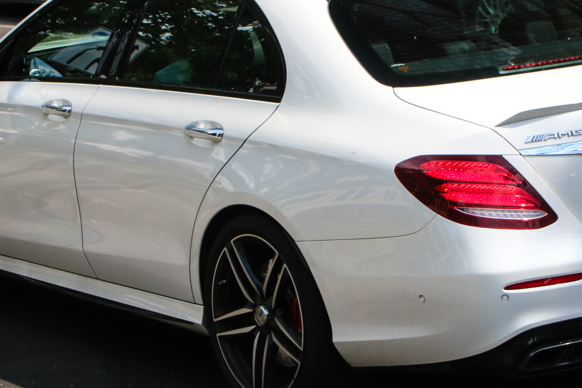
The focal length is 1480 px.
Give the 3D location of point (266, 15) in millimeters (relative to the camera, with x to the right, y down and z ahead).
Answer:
(-84, -607, 5036)

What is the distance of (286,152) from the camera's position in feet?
15.3

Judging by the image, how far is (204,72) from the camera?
17.0 feet

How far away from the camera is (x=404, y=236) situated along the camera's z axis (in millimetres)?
4311

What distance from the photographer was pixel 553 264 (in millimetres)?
4209

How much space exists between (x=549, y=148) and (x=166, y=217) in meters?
1.46

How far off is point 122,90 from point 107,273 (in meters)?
0.68

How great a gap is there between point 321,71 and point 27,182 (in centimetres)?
160

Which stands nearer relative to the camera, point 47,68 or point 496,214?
point 496,214

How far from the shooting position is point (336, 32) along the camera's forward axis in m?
4.84

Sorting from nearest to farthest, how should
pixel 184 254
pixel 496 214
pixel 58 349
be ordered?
1. pixel 496 214
2. pixel 184 254
3. pixel 58 349

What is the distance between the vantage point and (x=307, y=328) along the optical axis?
4645mm

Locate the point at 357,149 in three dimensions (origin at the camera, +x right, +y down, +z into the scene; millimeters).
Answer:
(201, -134, 4458)

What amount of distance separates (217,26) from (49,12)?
115cm

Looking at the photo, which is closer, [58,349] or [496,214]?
[496,214]

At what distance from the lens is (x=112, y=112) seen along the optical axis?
17.8 feet

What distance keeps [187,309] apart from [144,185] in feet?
1.50

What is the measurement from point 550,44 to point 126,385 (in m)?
1.98

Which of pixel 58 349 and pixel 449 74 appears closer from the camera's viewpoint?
pixel 449 74

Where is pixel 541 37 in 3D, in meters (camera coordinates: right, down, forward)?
(0.83, -0.52, 4.93)

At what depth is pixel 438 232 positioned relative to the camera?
4.24 meters

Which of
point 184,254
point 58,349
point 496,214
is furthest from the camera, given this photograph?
point 58,349

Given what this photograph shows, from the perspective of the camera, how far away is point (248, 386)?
16.4ft
